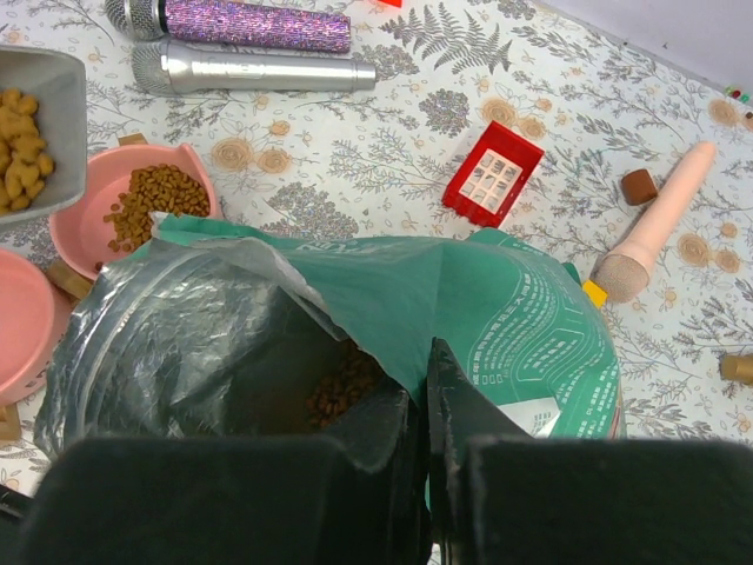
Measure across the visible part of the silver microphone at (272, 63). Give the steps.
True size ~ 21.5 cm
Opposite edges: (132, 67), (358, 62)
Apparent size = sqrt((358 - 132)**2 + (67 - 62)**2) = 226 px
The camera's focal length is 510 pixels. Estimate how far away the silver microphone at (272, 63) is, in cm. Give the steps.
Distance from the camera = focal length * true size / apparent size = 510 * 21.5 / 226 = 48.5 cm
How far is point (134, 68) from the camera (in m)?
0.480
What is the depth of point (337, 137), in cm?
52.9
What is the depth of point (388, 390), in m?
0.105
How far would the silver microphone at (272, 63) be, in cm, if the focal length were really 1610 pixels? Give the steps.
Distance from the camera = focal length * true size / apparent size = 1610 * 21.5 / 226 = 153.2 cm
